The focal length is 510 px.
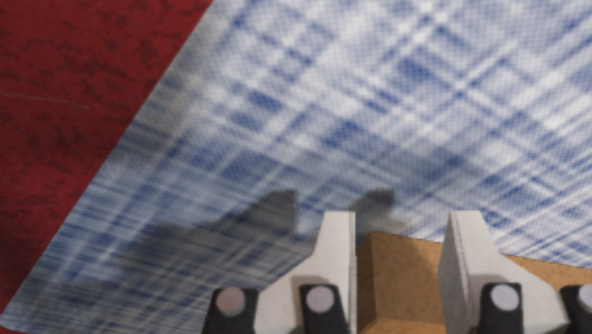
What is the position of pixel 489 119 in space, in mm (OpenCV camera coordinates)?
(43, -10, 108)

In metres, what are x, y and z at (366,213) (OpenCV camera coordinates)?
(0.020, 0.012, 0.139)

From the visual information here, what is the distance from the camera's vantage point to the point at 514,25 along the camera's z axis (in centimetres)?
8.8

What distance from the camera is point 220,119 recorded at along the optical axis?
0.112 m

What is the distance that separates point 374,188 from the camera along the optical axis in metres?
0.130

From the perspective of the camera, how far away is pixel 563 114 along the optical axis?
0.106 metres

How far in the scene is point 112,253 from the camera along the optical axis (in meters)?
0.160

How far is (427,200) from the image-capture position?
5.26 inches

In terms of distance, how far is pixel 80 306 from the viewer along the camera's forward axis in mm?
191

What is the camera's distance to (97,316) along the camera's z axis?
0.197 metres

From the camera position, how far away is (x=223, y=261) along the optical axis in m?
0.163
